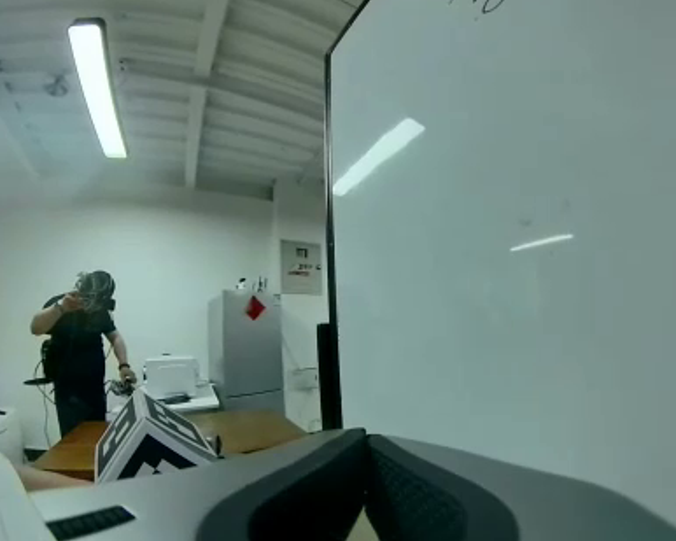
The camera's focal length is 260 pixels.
Tell me how far into the scene point [172, 440] sits, measured from the camera. I need it in meters. Leave out the unit.
=> 0.14
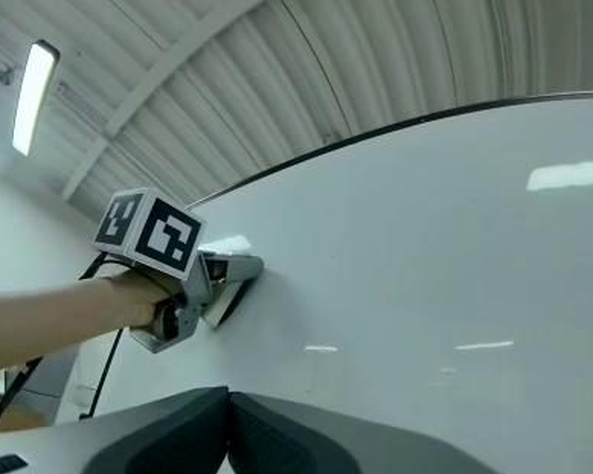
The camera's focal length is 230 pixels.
Tell me how far into the scene the eraser at [230, 247] sits, measured from the camera. I need it in meters. Leave out the unit.
=> 0.36
